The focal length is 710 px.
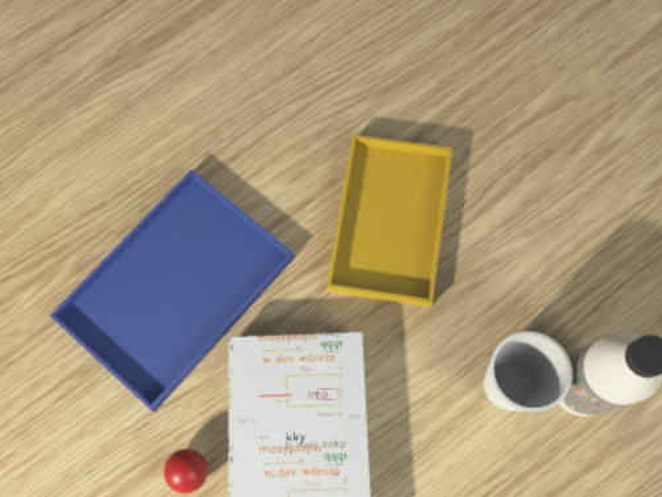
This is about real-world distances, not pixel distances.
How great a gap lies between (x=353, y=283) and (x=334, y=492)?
0.660 feet

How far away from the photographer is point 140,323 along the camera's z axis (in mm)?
689

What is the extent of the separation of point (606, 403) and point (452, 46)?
415 millimetres

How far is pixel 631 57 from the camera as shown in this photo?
0.781 m

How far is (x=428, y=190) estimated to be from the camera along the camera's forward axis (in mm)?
731

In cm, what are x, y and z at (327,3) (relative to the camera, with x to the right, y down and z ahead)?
(-0.5, -27.2, 81.0)

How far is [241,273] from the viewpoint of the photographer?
2.311 ft

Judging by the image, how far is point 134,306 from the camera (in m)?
0.695

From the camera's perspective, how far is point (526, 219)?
72.2cm

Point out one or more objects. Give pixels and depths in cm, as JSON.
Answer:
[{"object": "cup", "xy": [528, 373], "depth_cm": 66.6}, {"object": "tray", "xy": [391, 220], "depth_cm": 72.0}, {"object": "book", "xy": [298, 438], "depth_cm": 62.5}]

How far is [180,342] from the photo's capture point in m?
0.682

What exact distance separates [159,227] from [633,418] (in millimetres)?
495

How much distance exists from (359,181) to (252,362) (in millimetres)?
220

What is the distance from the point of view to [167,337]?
26.92 inches

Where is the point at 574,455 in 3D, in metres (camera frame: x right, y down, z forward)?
(0.223, 0.190, 0.645)
